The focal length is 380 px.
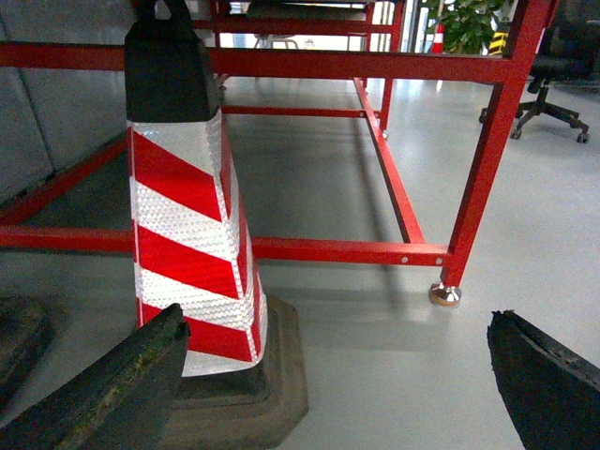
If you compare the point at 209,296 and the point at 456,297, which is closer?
the point at 209,296

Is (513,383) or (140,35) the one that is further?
(140,35)

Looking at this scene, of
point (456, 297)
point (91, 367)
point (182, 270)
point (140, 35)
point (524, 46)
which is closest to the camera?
point (91, 367)

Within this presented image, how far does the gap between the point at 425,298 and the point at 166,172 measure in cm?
69.9

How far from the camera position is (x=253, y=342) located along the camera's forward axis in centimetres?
61.8

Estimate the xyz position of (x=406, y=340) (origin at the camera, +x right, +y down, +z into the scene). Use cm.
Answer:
(21.6, 23.7, 82.2)

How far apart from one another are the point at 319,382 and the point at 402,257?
0.337m

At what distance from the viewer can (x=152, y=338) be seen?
84 millimetres

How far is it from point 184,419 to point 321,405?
0.781 feet

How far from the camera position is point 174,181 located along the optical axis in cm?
48.7

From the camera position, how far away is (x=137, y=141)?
46.4 cm

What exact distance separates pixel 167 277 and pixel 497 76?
62.1cm

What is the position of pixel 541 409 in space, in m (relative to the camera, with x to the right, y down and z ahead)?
(0.051, 0.038, 0.081)

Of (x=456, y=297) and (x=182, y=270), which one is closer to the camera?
(x=182, y=270)

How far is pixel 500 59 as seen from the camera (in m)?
0.616

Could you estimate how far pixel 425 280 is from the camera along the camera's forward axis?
99.3 cm

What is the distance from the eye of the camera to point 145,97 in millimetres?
445

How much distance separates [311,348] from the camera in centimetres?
79.6

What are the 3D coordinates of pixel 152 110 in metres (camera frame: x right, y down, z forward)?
(-0.187, -0.148, 0.451)

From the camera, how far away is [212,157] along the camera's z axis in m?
0.485

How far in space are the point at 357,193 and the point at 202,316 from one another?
96.7cm

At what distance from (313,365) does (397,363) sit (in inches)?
6.85

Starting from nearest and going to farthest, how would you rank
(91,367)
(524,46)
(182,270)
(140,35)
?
1. (91,367)
2. (140,35)
3. (182,270)
4. (524,46)
